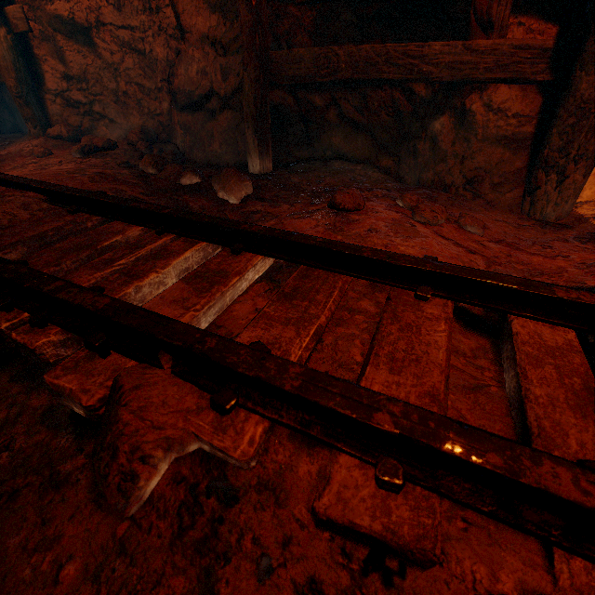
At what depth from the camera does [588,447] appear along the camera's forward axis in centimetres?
68

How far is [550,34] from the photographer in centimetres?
208

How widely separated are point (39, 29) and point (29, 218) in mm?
4108

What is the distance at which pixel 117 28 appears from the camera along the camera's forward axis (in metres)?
3.76

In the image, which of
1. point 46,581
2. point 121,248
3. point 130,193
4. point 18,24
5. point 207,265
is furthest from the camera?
point 18,24

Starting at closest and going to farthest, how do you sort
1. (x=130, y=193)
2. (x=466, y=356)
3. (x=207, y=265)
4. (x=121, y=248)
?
(x=466, y=356)
(x=207, y=265)
(x=121, y=248)
(x=130, y=193)

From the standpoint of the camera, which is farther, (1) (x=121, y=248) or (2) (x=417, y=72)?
(2) (x=417, y=72)

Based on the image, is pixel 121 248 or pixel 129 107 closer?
pixel 121 248

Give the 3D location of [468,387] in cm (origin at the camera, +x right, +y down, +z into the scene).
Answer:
(52, 27, 91)

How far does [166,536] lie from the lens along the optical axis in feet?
2.11

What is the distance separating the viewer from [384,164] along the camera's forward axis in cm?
326

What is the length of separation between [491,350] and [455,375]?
10.5 inches

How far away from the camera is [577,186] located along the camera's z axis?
2.11 metres

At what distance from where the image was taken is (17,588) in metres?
0.62

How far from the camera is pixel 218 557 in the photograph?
0.60m

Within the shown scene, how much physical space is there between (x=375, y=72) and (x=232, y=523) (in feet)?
10.0

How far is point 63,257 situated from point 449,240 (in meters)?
2.05

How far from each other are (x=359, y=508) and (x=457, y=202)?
2.49 metres

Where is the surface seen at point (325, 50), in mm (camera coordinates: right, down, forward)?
(239, -2084, 2512)

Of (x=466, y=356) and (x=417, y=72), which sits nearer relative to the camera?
(x=466, y=356)

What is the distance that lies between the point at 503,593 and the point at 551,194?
2.58 m

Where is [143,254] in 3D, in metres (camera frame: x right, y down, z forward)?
(-0.74, -0.21, 1.44)

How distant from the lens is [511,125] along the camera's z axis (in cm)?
226
